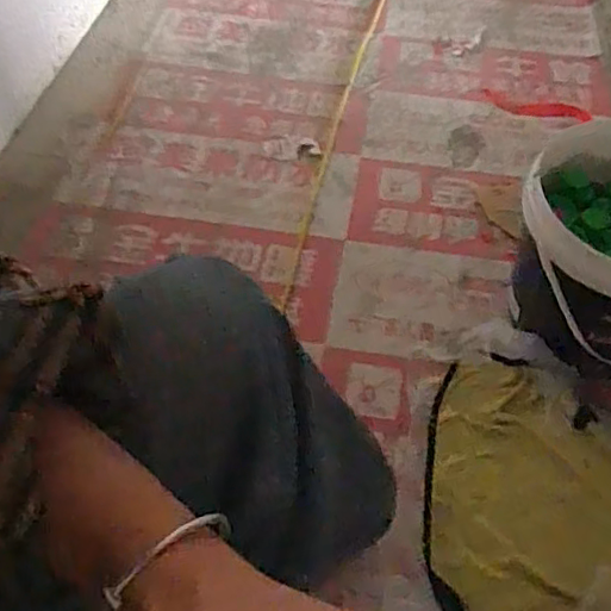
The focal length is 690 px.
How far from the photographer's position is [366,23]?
153.3cm

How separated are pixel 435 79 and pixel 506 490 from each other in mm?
869

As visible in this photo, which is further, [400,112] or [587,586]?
[400,112]

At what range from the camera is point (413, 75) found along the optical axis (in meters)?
1.392

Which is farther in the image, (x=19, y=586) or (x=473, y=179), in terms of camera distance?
(x=473, y=179)

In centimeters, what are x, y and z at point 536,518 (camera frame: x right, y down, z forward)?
(28.5, 25.5, 85.1)

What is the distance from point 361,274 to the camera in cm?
108.4

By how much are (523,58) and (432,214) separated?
53.0 centimetres

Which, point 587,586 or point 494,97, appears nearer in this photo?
point 587,586

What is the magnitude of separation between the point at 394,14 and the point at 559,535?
3.896 feet

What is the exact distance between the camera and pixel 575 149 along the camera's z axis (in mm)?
916

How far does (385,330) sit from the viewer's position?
102.1 cm

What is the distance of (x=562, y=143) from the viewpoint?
3.046ft

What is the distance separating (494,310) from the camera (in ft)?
3.338

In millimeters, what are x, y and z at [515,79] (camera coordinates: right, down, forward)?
(451, -485, 1392)

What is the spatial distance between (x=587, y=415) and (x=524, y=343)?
0.410 feet

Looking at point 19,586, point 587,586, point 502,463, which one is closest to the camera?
point 19,586

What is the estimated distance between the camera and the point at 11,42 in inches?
51.03

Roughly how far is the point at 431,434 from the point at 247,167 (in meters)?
0.599

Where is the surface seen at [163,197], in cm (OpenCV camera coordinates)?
(-24.1, -19.4, 121.0)

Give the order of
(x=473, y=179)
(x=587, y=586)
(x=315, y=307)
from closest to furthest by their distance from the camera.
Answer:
(x=587, y=586)
(x=315, y=307)
(x=473, y=179)

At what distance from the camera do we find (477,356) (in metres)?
0.972

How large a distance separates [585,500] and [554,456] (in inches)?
2.48
